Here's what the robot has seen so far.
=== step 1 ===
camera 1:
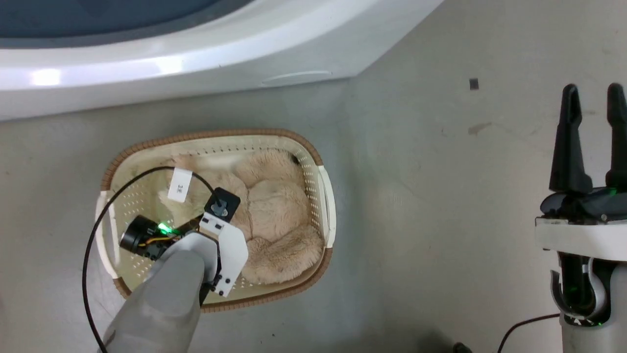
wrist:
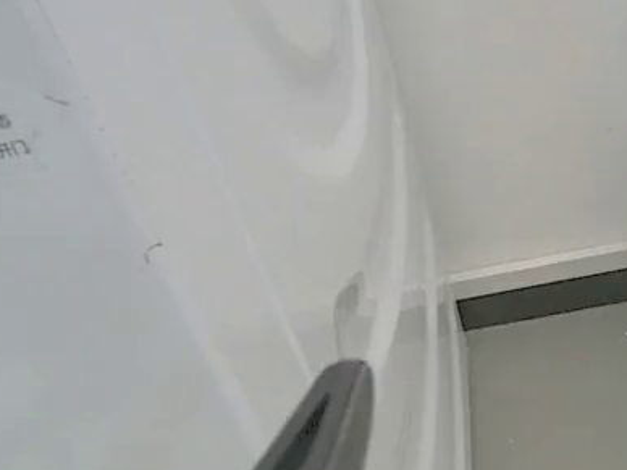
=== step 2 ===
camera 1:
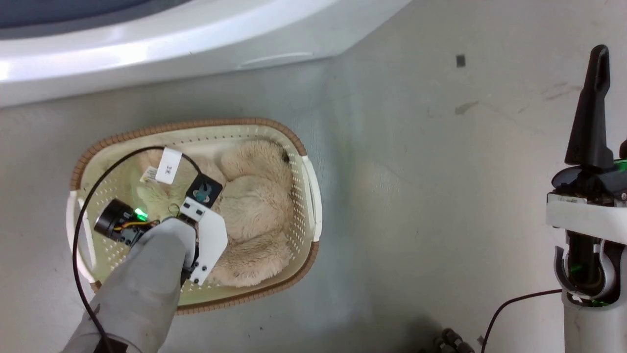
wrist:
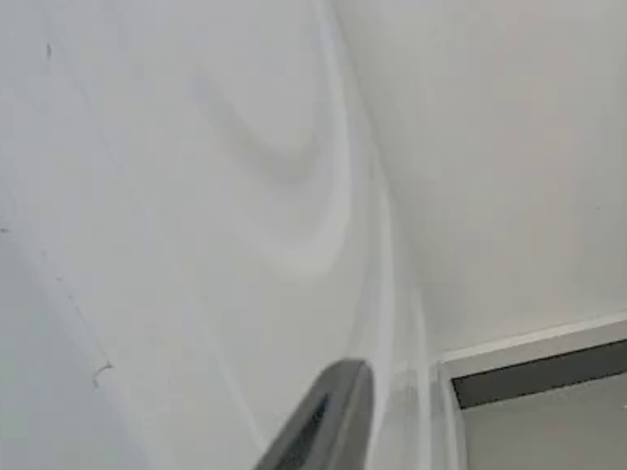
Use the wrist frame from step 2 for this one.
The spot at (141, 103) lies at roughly 0.262 meters from the camera.
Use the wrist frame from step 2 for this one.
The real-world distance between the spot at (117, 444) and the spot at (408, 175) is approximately 0.534 meters.
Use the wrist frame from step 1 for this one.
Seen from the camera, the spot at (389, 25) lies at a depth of 0.693 meters.
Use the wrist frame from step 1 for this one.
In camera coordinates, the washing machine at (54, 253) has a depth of 0.215 meters.
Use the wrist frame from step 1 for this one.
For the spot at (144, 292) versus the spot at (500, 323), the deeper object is the spot at (500, 323).
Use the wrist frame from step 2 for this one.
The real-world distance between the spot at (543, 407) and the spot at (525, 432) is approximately 0.037 meters.
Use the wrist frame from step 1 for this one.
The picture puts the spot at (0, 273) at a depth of 0.220 meters.
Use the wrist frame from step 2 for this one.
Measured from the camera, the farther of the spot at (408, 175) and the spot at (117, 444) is the spot at (408, 175).
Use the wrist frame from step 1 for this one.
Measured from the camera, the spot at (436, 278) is 0.685 meters away.
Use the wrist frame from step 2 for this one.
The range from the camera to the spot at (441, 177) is 0.714 meters.
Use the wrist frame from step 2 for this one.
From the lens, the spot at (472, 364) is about 0.772 meters away.
